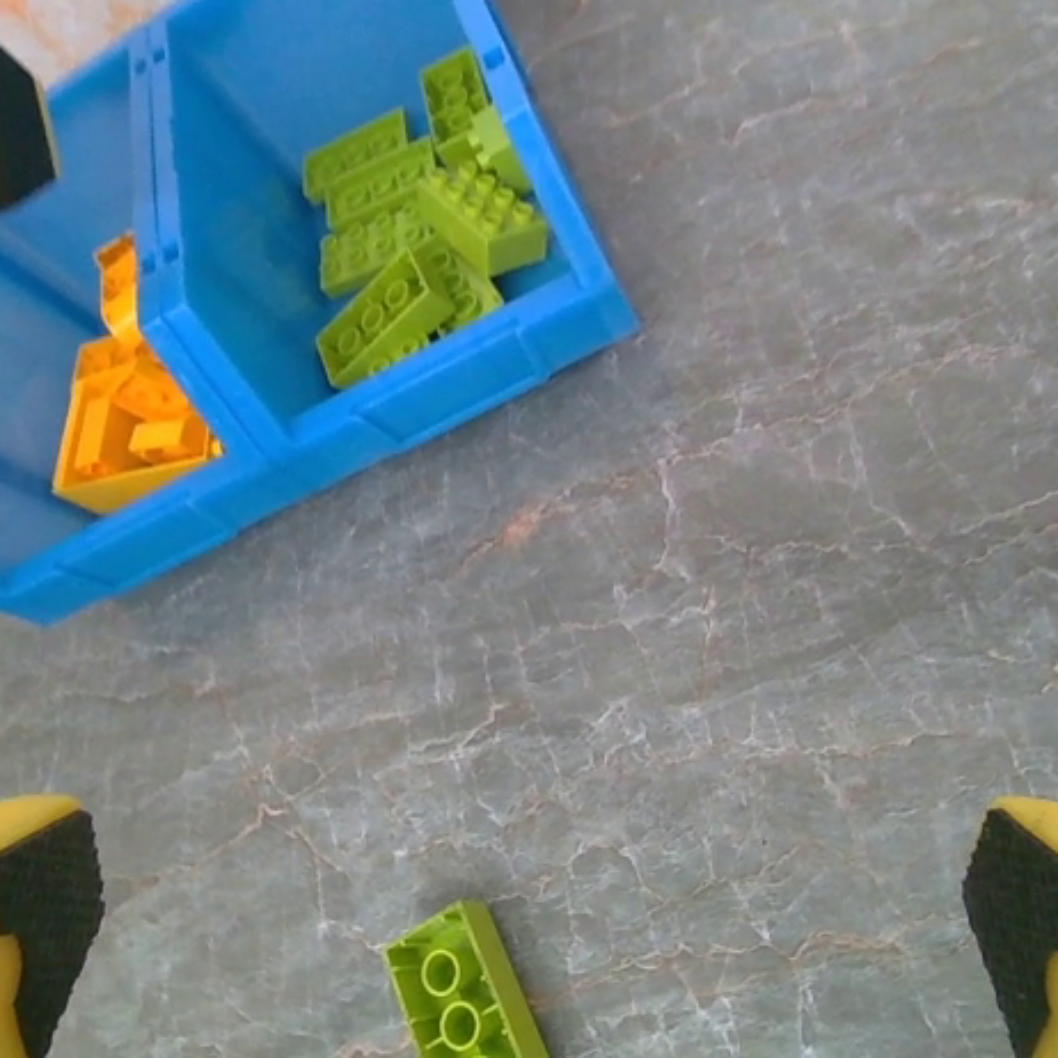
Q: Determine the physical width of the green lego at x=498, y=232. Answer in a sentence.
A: It's about 37 millimeters across.
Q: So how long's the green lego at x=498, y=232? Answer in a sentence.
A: I'd guess 66 millimeters.
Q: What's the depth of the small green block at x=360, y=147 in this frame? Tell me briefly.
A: Roughly 481 millimeters.
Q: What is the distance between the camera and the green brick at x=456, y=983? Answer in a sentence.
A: The camera is 277 millimeters from the green brick at x=456, y=983.
